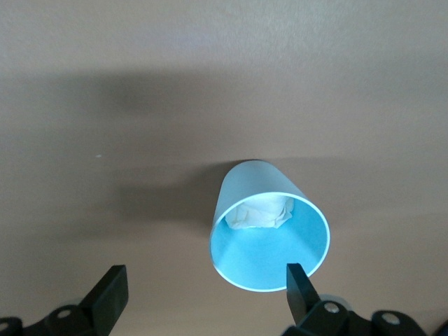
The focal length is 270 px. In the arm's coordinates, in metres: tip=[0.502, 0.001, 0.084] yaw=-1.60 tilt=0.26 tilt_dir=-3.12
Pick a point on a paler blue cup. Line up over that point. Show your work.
Paler blue cup: pixel (250, 257)
Going straight down, the gripper lands at: (208, 252)
Offset right in the image ≈ 0.031 m
Offset up in the image ≈ -0.026 m
Image right, in the arm's axes = (cos(yaw), sin(yaw)) = (cos(-1.60), sin(-1.60)) = (-0.029, -1.000)
Image up, in the arm's axes = (-sin(yaw), cos(yaw)) = (1.000, -0.029)
Move = offset right * image right + offset up * image up = 0.031 * (-0.029, -1.000) + (-0.026) * (1.000, -0.029) = (-0.027, -0.030) m
Target = tip + move = (0.502, 0.001) + (-0.027, -0.030) = (0.475, -0.029) m
Distance to move = sqrt((-0.027)^2 + (-0.030)^2) = 0.040 m
Lined up before moving (within 0.02 m)? 0.040 >= 0.02, so no
